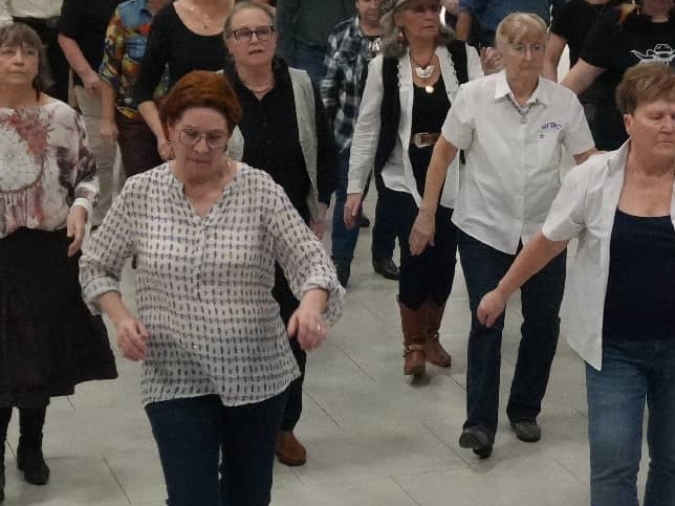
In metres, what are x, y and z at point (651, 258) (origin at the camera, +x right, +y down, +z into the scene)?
(0.87, 0.02, 5.35)

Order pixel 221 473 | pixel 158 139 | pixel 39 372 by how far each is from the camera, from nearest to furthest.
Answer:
pixel 221 473 < pixel 39 372 < pixel 158 139

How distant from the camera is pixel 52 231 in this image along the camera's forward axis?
20.9ft

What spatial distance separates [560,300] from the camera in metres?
6.92

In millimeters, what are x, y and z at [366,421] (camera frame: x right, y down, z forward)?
(110, 626, 7286)

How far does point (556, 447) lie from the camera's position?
6925mm

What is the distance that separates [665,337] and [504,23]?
1.70m

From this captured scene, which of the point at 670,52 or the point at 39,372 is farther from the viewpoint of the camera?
the point at 670,52

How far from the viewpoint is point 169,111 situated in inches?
196

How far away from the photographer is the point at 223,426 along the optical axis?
4.99 meters

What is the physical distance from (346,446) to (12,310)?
1.34 m

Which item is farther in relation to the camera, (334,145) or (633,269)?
(334,145)

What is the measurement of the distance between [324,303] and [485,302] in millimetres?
1247

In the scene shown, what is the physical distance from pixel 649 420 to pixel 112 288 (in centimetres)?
160

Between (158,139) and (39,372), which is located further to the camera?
(158,139)

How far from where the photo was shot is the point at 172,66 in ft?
25.8

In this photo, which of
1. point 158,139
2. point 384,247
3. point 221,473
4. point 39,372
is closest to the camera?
point 221,473

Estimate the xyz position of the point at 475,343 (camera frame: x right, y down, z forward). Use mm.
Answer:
(481, 315, 6785)

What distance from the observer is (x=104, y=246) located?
5.08 metres

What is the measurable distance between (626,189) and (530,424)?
1745 millimetres

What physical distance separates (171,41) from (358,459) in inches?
78.4

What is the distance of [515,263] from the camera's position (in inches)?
235

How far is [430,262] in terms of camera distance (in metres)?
7.60
